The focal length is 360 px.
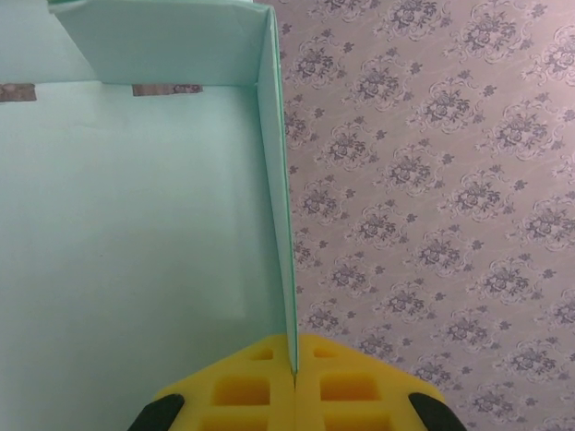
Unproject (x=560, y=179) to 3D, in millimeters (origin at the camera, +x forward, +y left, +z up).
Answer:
(408, -314, 41)

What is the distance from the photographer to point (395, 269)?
500mm

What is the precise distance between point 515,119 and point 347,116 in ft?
0.64

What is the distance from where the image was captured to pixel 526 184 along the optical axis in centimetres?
42.0

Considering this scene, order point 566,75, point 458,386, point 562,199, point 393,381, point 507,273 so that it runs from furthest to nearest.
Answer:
1. point 458,386
2. point 507,273
3. point 562,199
4. point 566,75
5. point 393,381

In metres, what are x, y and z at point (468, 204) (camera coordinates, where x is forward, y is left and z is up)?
(0.447, -0.226, 0.014)

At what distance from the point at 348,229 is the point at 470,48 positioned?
26.4 centimetres

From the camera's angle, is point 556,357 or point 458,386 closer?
point 556,357

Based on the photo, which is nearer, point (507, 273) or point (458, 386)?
point (507, 273)

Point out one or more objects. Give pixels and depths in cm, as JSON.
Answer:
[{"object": "patterned wall", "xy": [437, 180], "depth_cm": 45.3}]

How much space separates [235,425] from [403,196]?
0.45 metres

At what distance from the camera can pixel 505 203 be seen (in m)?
0.43

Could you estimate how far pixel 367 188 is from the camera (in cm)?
48.6

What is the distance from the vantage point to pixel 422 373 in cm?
52.4

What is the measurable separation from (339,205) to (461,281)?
0.19 m

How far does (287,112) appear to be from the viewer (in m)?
0.50

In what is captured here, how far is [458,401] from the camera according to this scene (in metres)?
0.52

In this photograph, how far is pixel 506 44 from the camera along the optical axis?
39.5 centimetres
